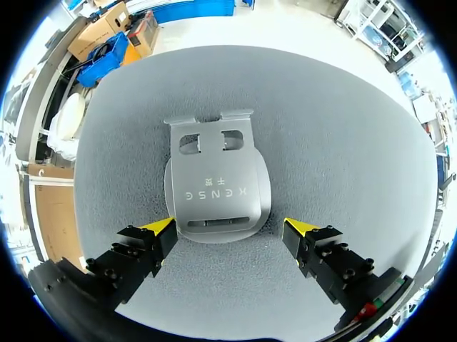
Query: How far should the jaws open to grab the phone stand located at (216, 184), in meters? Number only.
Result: 0.082
